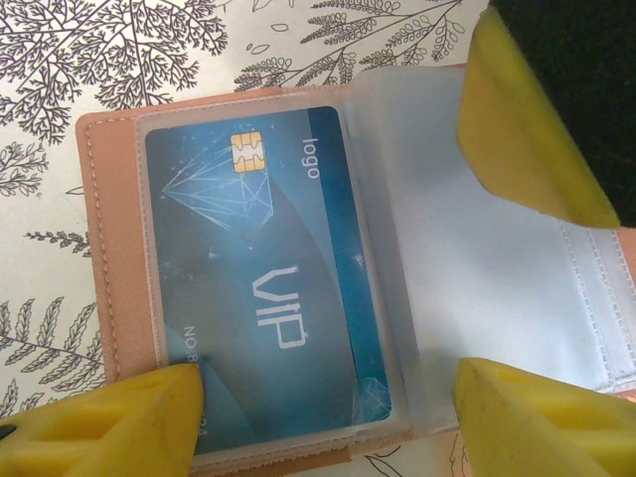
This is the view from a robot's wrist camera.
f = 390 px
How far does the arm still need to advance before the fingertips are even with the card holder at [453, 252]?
roughly 2.2 centimetres

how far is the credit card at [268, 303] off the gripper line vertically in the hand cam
1.2 centimetres up

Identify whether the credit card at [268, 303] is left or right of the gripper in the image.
left

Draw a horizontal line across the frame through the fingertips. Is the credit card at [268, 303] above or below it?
above

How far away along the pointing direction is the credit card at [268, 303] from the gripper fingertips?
roughly 1.5 centimetres

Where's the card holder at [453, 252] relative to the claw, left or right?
right

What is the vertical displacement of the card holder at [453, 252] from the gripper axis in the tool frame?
2.4 centimetres up

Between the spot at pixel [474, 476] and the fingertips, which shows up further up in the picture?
the fingertips

